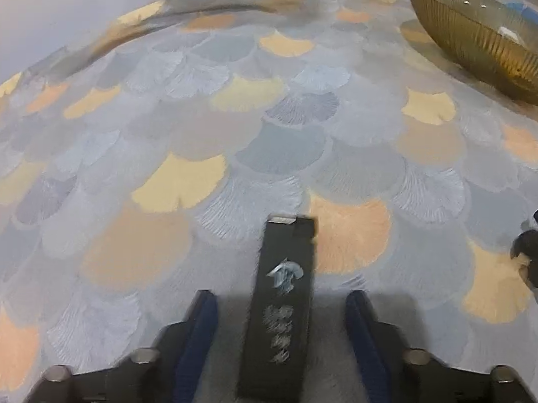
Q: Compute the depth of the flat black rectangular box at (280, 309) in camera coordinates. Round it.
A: 4in.
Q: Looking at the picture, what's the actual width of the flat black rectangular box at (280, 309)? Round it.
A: 1in.
